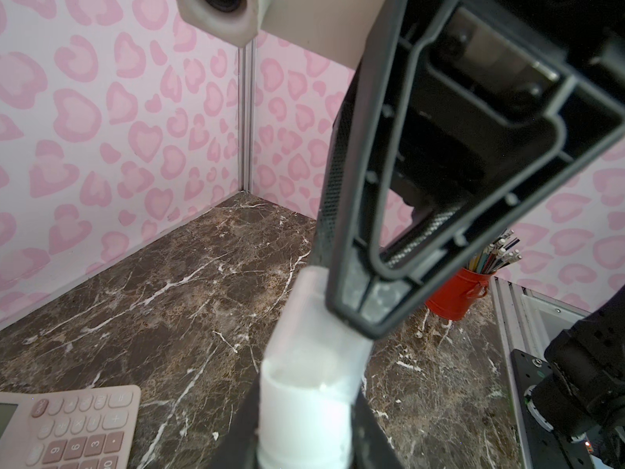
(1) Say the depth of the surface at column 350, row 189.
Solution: ~2.6 inches
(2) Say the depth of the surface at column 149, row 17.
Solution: ~17.7 inches
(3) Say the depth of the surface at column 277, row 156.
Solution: ~30.6 inches
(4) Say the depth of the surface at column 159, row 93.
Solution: ~20.0 inches
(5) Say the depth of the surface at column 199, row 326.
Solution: ~16.5 inches
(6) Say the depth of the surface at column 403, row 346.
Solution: ~18.0 inches
